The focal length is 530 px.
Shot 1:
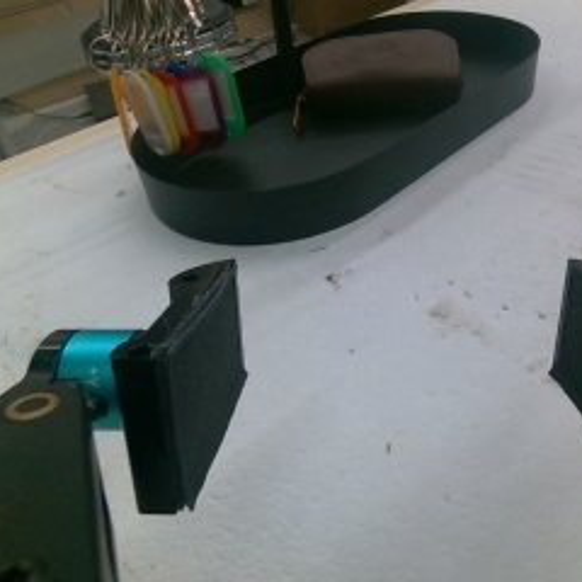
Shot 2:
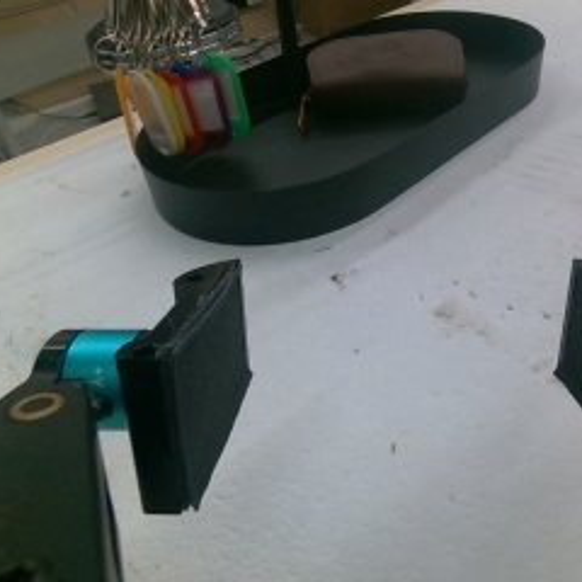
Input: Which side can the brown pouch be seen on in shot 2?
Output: right
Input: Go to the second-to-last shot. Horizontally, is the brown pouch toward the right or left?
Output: right
